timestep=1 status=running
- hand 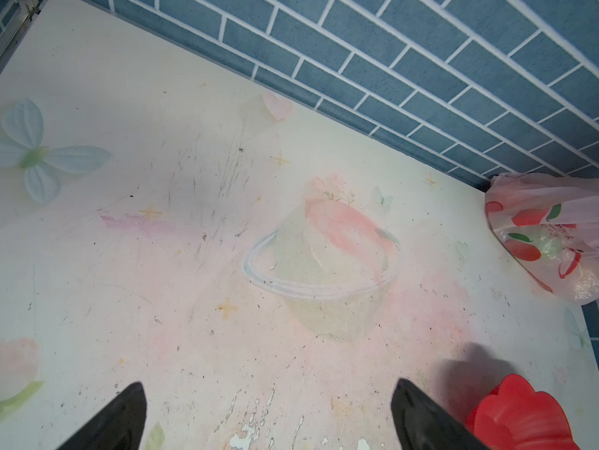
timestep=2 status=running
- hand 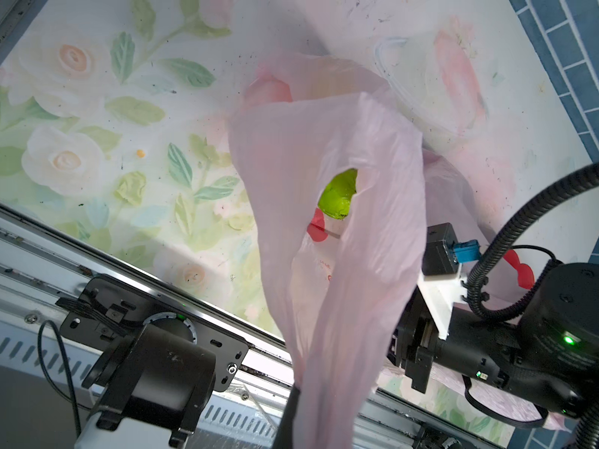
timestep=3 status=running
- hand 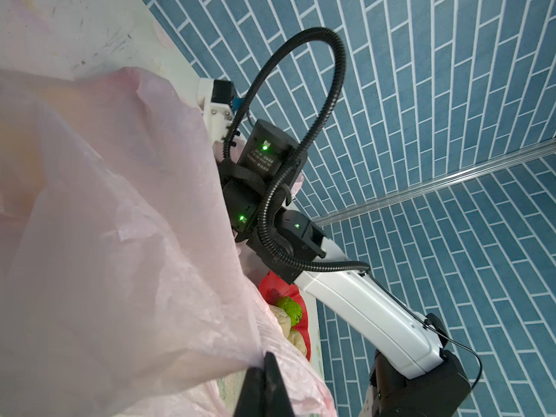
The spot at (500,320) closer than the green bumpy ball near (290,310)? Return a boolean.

false

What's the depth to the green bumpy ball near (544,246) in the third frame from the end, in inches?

21.3

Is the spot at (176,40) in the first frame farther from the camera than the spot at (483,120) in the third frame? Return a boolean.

false

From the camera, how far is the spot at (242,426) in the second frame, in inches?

13.6

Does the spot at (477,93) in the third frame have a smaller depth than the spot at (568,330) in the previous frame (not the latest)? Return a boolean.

false

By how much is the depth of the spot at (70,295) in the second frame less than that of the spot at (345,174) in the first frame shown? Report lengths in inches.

6.6

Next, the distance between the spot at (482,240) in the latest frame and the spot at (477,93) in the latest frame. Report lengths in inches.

16.4

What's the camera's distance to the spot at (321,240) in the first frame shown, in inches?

14.8

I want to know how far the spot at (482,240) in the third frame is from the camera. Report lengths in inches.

31.6

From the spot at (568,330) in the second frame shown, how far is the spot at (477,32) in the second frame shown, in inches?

20.8

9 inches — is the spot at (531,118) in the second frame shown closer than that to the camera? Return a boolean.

false

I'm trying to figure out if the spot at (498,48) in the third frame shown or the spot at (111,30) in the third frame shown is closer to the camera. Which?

spot at (111,30) in the third frame shown

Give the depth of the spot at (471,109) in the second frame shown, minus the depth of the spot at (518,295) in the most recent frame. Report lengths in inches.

-8.5

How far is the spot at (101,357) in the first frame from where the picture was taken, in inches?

8.3

